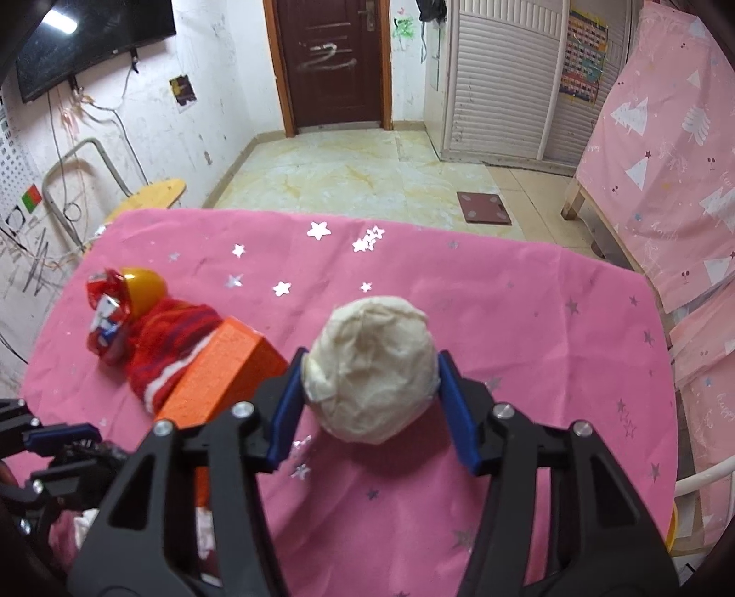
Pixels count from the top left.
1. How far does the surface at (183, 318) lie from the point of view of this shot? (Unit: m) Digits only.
0.13
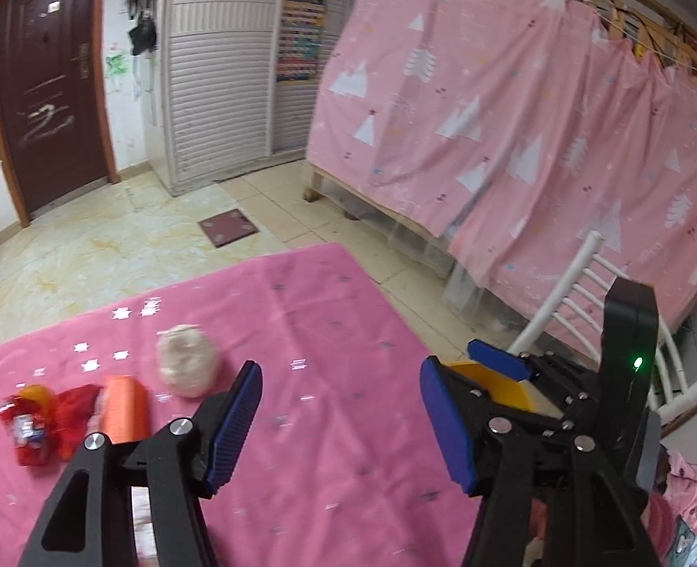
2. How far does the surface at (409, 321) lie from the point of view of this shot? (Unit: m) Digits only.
1.33
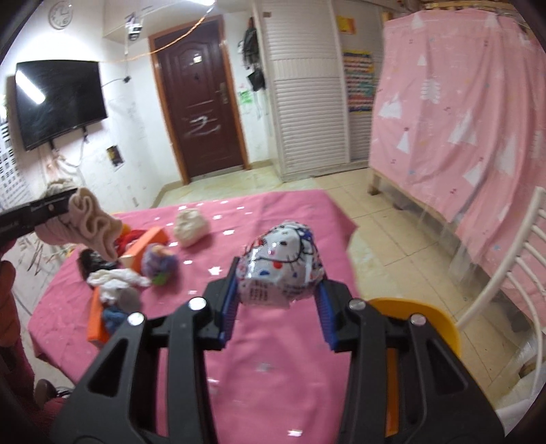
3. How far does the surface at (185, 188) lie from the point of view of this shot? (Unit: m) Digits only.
2.44
